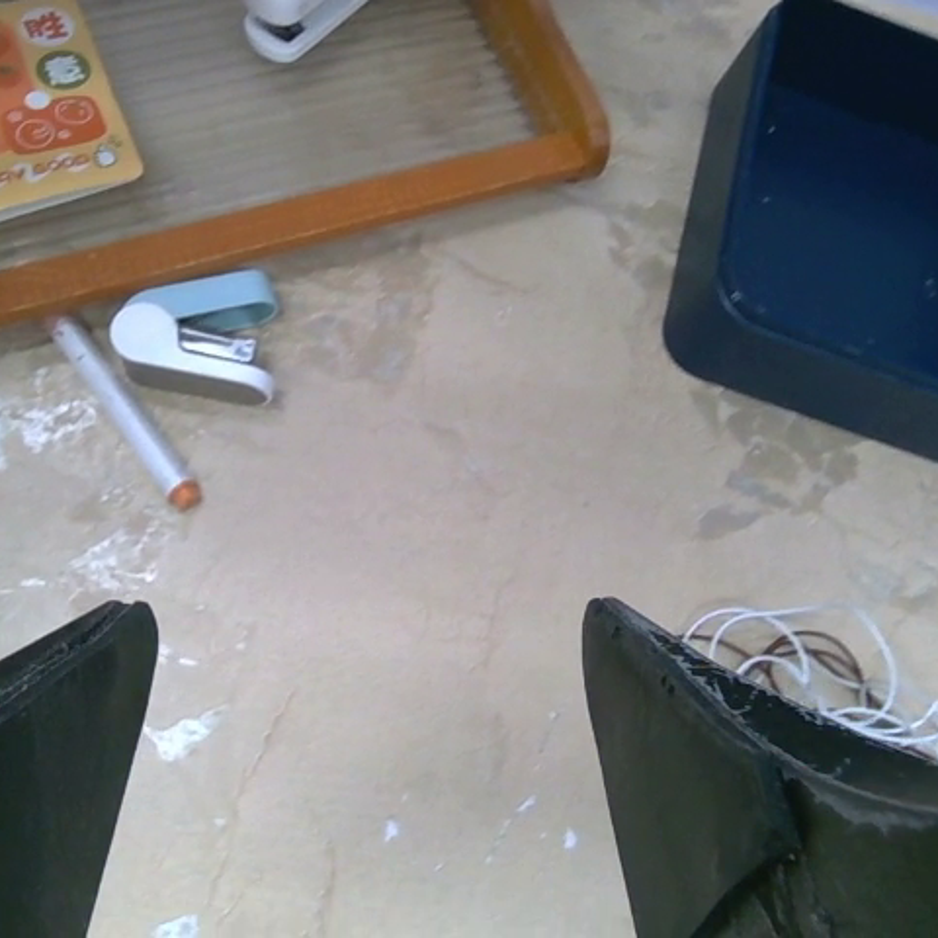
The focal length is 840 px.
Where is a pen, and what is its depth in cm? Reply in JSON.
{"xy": [163, 464], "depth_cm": 33.3}
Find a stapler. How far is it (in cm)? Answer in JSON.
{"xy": [180, 352], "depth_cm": 33.0}
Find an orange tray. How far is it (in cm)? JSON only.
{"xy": [32, 278], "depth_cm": 32.4}
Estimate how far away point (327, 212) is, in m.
0.35
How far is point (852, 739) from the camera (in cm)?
8.5
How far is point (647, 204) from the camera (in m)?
0.42
